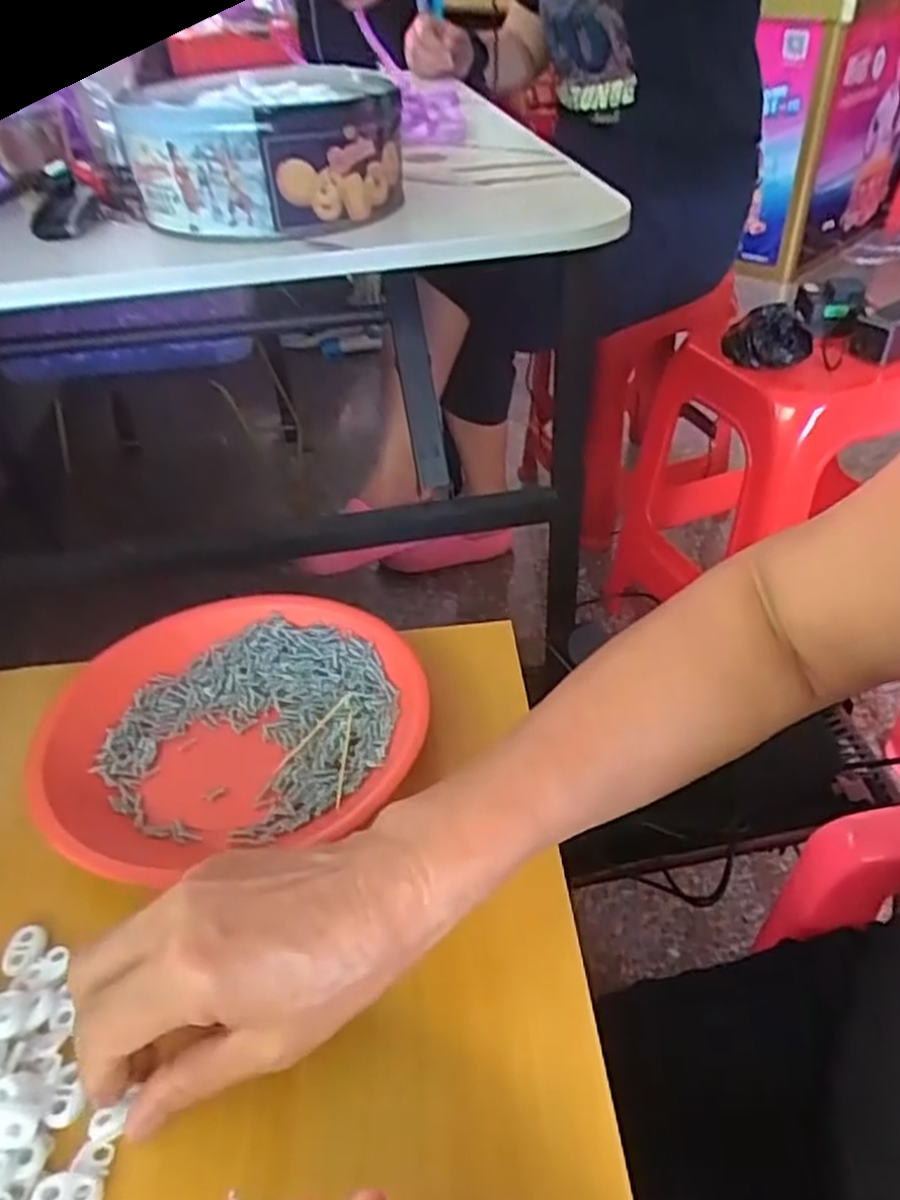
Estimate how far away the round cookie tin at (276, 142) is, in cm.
59.4
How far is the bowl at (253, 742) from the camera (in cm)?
43.7
